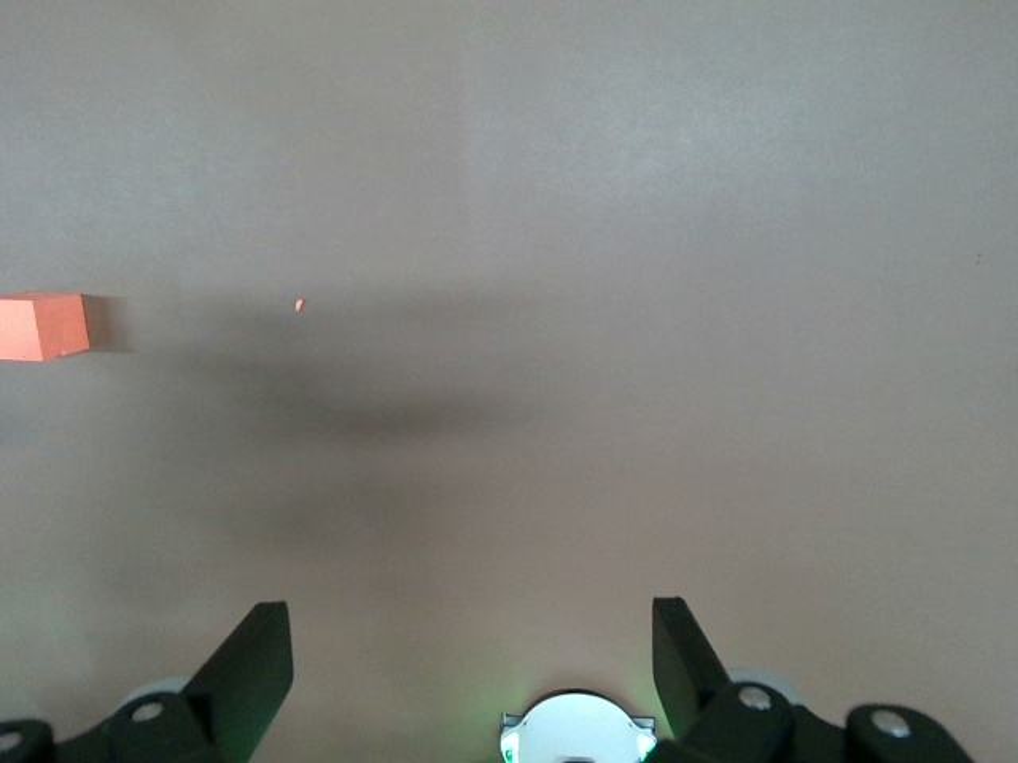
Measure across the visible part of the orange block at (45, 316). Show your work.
Actual span ≈ 6.6 cm
Edge pixels: (45, 293), (45, 360)
Apparent span = 360 - 293 = 67 px
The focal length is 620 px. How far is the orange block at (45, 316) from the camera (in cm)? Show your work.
Distance = focal length · actual span / apparent span = 620 · 6.6 / 67 = 61.1 cm
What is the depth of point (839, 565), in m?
0.66
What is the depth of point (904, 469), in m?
0.62
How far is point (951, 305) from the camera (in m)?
0.57
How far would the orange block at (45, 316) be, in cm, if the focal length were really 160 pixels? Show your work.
Distance = focal length · actual span / apparent span = 160 · 6.6 / 67 = 15.8 cm
